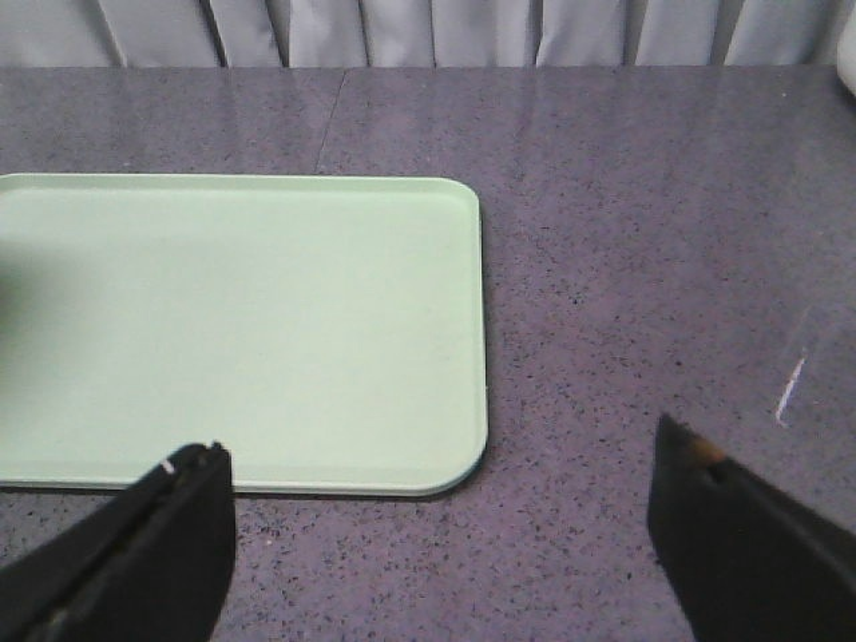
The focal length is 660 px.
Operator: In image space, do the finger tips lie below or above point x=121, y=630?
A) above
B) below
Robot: A
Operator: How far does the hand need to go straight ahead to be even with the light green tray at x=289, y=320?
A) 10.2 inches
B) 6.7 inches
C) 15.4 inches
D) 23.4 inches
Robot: A
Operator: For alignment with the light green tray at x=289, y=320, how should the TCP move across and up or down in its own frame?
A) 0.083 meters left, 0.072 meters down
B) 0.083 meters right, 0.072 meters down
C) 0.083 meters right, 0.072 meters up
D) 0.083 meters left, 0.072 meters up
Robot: A
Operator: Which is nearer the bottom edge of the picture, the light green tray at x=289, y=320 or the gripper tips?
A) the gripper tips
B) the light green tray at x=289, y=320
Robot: A
